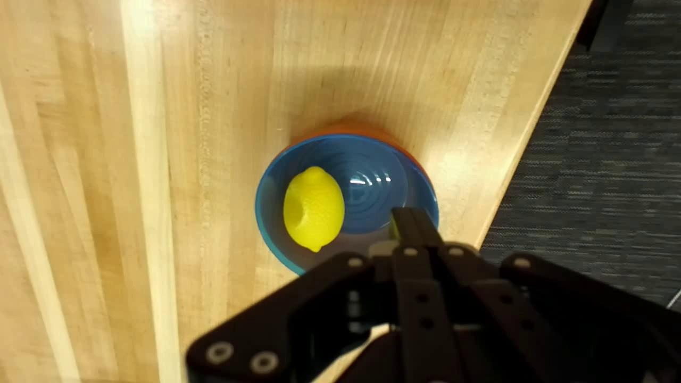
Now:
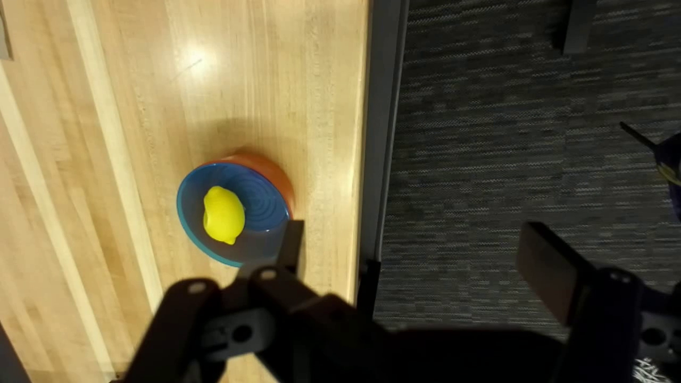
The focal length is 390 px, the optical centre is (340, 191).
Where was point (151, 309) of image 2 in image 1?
[154, 320]
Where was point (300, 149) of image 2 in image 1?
[444, 125]
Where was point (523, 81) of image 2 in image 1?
hidden
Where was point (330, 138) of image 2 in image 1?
[497, 113]
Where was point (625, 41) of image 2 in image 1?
[643, 47]
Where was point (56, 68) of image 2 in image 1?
out of view
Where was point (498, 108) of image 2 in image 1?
hidden
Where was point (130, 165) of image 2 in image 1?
[163, 121]
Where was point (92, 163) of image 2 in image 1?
[100, 111]
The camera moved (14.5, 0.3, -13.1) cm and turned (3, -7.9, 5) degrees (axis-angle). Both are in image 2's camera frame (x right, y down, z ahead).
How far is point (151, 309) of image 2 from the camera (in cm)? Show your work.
Match in image 1: (154, 320)
Lens distortion: small
Without the rotation = (154, 320) rotated by (-3, 7.9, -5) degrees = (226, 349)
Parallax in x = 226 - 151 = 75 px
Pixels from centre = 226 - 340 = -114 px
Depth = (focal length · move right - pixels from centre · move ahead) / parallax = (390 · 14.5 - (-114) · (-13.1)) / 75 = (5655 - 1493.4) / 75 = 4161.6 / 75 = 55.5 cm
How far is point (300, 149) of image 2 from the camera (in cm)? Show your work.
Match in image 1: (444, 125)
Lens distortion: small
Without the rotation = (444, 125) rotated by (-3, 7.9, -5) degrees = (497, 132)
Parallax in x = 497 - 300 = 197 px
Pixels from centre = 497 - 340 = 157 px
Depth = (focal length · move right - pixels from centre · move ahead) / parallax = (390 · 14.5 - 157 · (-13.1)) / 197 = (5655 - (-2056.7)) / 197 = 7711.7 / 197 = 39.1 cm
